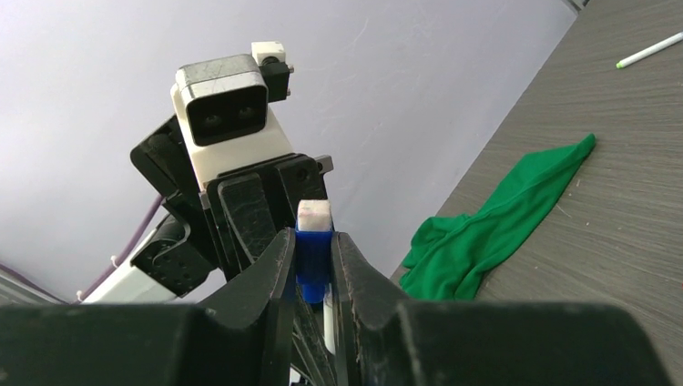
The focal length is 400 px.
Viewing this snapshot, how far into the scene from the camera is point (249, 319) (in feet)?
0.215

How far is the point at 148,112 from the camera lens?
0.647 meters

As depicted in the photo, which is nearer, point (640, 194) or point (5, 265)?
point (640, 194)

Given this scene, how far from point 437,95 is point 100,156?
611mm

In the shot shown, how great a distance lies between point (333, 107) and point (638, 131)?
0.442 meters

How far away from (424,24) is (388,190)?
31.3 cm

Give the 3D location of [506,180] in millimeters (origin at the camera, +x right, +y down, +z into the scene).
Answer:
(236, -18, 577)

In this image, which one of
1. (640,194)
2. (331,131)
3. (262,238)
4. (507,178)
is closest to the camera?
(262,238)

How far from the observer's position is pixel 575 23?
714mm

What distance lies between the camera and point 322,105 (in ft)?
2.328

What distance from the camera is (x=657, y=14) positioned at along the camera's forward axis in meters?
0.550

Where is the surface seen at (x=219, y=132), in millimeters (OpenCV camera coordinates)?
(-67, -33, 212)

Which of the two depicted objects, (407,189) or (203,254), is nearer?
(203,254)

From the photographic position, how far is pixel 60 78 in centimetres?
60.9

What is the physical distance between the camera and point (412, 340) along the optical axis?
3.3 centimetres

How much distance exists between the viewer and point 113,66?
62.3 cm

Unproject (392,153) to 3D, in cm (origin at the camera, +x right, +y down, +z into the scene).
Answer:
(9.6, -7.5, 75.3)

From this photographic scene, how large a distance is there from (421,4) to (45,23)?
2.062 ft

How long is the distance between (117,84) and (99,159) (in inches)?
5.12

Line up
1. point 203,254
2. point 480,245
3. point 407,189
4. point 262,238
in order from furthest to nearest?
point 407,189 → point 480,245 → point 203,254 → point 262,238

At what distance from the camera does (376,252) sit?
0.786 metres

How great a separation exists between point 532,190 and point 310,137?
0.373 meters

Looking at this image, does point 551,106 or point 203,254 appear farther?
point 551,106
